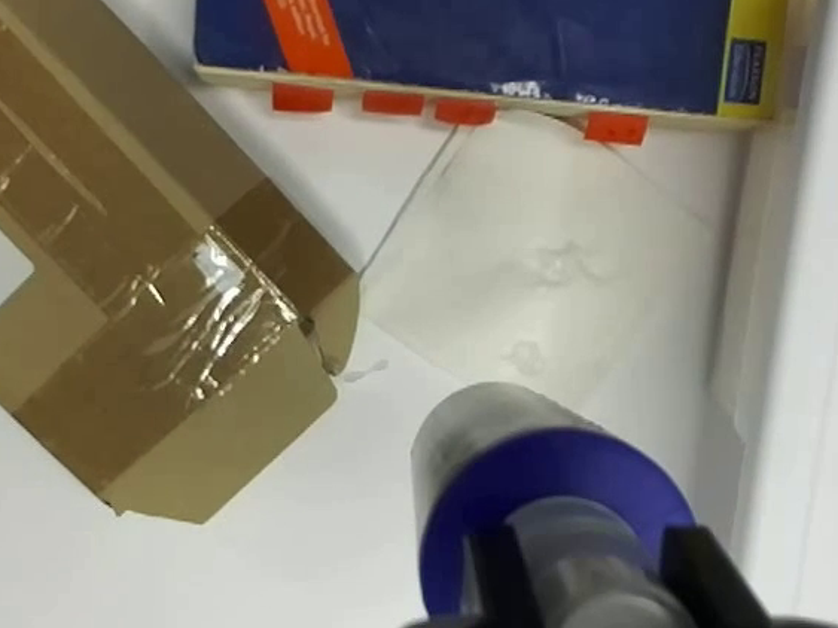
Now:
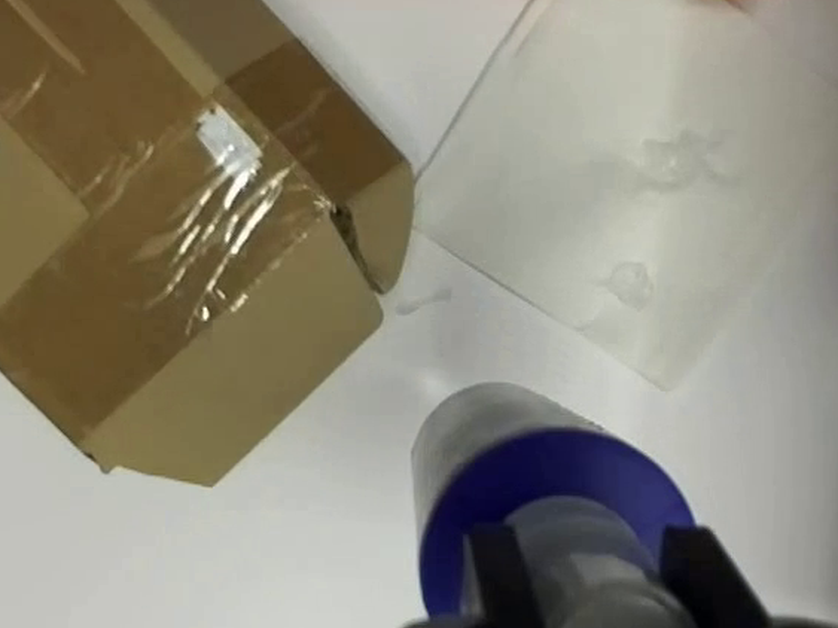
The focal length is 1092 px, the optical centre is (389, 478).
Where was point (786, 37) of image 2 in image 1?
[646, 173]
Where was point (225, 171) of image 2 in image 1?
[215, 290]
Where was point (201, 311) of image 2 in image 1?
[197, 393]
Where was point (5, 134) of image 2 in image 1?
[40, 258]
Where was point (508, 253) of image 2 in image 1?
[431, 334]
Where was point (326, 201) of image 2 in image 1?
[295, 313]
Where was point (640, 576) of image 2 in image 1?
on the gripper
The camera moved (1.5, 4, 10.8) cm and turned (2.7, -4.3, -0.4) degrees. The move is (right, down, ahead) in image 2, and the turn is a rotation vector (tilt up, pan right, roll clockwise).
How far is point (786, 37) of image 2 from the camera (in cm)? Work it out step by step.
In image 1: (646, 173)
Lens distortion: small
Without the rotation = (646, 173) rotated by (-2.7, 4.3, 0.4) degrees = (733, 224)
Shift in y = 224 − 37 = 187 px
Pixels from centre = 224 − 478 = -254 px
Depth = (focal length × move down − pixels from centre × move ahead) / shift = (1092 × 4 − (-254) × 10.8) / 187 = (4368 − (-2743.2)) / 187 = 7111.2 / 187 = 38.0 cm
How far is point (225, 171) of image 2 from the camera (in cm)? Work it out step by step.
In image 1: (215, 290)
Lens distortion: small
Without the rotation = (215, 290) rotated by (-2.7, 4.3, 0.4) degrees = (300, 343)
Shift in y = 343 − 171 = 172 px
Pixels from centre = 343 − 478 = -135 px
Depth = (focal length × move down − pixels from centre × move ahead) / shift = (1092 × 4 − (-135) × 10.8) / 172 = (4368 − (-1458)) / 172 = 5826 / 172 = 33.9 cm
